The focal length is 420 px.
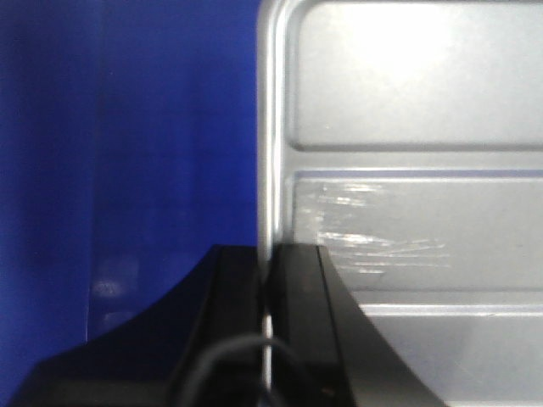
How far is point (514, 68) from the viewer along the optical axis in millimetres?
124

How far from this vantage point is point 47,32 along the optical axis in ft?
0.811

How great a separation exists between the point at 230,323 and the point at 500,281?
103mm

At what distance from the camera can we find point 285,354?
2.81 inches

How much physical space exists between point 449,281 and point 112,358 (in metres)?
0.114

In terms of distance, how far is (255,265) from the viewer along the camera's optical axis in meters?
0.104

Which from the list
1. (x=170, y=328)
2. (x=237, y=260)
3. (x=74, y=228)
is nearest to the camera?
(x=170, y=328)

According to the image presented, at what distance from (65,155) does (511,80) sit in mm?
229

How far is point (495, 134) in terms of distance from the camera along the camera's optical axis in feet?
0.421

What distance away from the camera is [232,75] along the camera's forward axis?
27.5cm

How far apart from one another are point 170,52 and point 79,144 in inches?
3.27

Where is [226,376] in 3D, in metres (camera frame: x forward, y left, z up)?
(0.070, 0.006, -0.032)

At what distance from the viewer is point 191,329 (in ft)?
0.232

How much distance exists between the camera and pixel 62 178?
0.817ft

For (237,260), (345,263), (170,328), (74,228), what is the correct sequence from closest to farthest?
(170,328)
(237,260)
(345,263)
(74,228)

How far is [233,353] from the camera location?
0.236ft

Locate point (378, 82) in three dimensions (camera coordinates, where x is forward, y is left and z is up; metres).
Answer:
(0.120, -0.033, 0.029)

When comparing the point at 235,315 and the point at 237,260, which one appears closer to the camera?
the point at 235,315

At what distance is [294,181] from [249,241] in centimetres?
14.4

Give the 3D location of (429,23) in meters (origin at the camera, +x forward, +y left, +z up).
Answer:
(0.118, -0.046, 0.045)

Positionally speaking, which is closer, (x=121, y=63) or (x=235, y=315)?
(x=235, y=315)

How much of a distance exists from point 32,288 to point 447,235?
21.7 centimetres

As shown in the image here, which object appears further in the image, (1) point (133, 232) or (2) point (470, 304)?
(1) point (133, 232)
